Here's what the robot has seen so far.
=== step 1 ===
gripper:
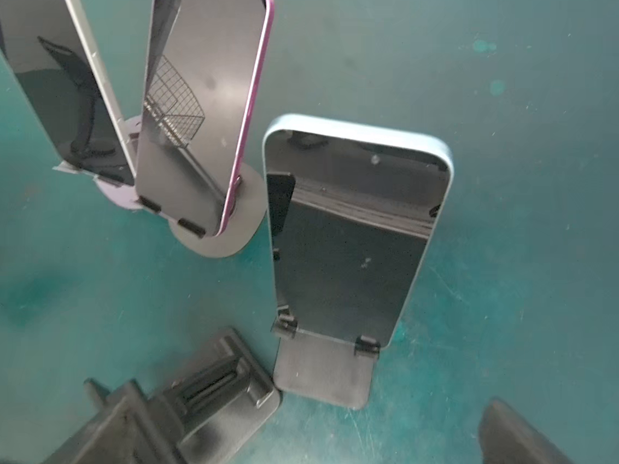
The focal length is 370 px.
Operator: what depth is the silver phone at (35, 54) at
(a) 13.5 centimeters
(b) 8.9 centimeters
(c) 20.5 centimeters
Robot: c
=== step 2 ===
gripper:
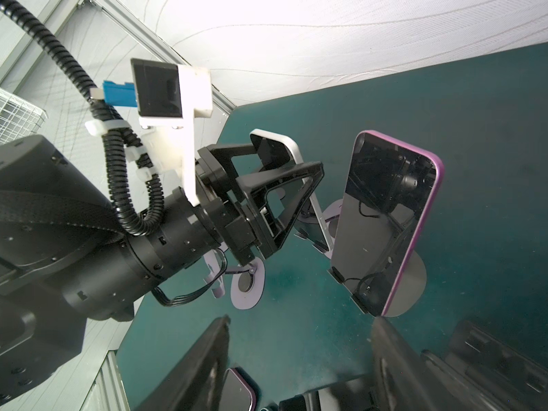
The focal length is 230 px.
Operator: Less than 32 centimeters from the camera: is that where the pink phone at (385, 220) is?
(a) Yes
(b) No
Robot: a
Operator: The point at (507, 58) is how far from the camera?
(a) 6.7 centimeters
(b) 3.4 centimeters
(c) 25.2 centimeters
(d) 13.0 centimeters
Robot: c
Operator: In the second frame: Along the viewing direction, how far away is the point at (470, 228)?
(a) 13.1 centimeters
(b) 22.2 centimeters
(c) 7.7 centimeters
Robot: b
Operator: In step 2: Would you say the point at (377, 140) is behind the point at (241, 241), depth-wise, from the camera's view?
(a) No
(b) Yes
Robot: a
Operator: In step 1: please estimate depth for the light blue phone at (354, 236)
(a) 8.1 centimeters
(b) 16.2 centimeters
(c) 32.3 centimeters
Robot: b
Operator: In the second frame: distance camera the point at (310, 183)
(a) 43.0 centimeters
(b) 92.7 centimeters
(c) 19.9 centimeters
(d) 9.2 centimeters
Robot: c
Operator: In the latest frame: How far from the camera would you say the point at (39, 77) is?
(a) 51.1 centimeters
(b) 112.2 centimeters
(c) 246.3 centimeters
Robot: a
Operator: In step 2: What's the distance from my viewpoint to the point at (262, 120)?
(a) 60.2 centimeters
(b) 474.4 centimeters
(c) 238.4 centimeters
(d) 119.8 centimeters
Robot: a
